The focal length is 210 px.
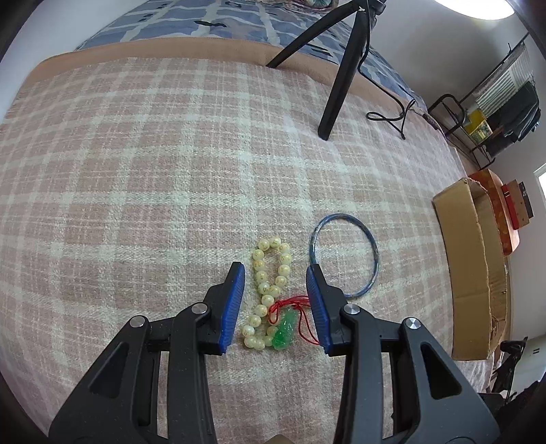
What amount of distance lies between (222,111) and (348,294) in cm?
19.2

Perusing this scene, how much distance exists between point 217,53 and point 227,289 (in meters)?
0.286

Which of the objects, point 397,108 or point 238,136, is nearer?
point 238,136

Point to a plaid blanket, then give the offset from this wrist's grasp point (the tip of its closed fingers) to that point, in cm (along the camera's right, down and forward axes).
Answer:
[136, 171], offset (-10.0, -6.7, -0.2)

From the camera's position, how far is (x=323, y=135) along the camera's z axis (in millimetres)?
209

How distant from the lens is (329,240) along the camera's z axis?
160 millimetres

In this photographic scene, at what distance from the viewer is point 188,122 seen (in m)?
0.158

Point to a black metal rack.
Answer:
[457,107]

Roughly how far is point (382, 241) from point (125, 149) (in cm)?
23.7

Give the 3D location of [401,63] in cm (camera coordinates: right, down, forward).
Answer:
(104.2, -124.0, 113.4)

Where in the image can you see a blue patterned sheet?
(204, 20)

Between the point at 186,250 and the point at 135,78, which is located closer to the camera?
the point at 186,250

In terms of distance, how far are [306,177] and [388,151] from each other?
0.154 meters

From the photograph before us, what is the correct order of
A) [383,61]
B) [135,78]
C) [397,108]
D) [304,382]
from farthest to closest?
[383,61] → [397,108] → [135,78] → [304,382]

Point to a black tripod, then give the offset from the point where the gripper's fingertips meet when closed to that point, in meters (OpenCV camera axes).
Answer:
[341, 68], offset (0.070, -0.186, 0.039)

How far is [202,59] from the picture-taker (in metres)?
0.201

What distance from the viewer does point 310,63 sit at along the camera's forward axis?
277mm

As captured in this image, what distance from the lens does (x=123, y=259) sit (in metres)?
0.105

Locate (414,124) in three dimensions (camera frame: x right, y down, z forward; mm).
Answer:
(288, -185, 332)

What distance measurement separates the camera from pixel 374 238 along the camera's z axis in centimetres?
17.7

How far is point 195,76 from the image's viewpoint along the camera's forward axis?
0.184m
